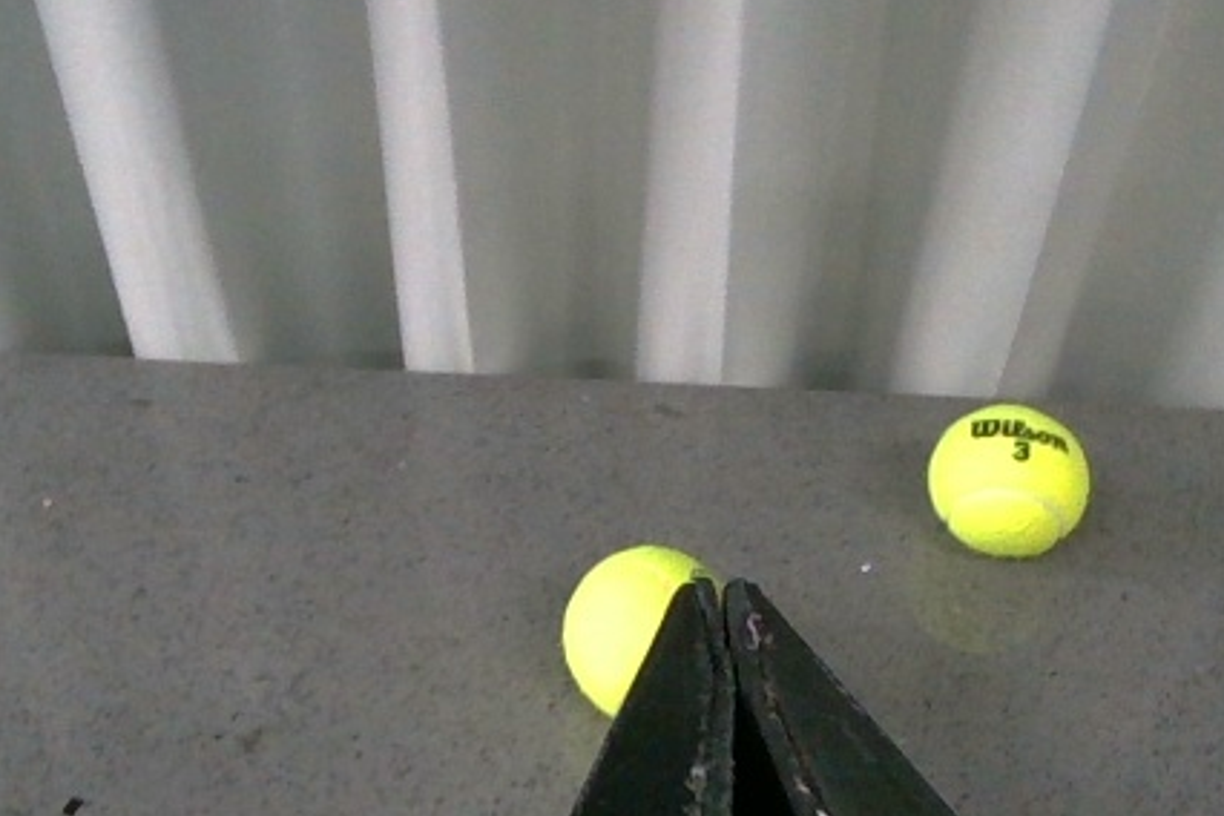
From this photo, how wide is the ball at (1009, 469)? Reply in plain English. Roughly 67 mm.
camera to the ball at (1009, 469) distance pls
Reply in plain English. The depth is 498 mm.
